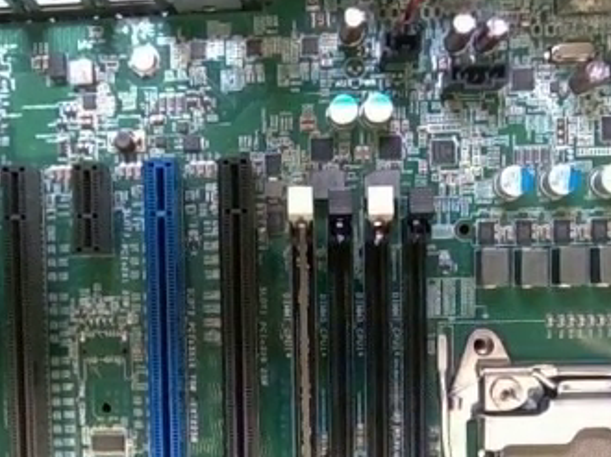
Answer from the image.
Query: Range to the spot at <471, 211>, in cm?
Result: 20.7 centimeters.
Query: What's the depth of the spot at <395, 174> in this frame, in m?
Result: 0.204 meters.
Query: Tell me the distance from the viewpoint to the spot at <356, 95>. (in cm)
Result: 20.9 centimeters.
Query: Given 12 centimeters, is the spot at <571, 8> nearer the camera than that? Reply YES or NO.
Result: NO.
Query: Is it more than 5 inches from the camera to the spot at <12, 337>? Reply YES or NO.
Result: YES.
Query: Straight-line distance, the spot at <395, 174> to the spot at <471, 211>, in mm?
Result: 24 millimeters.
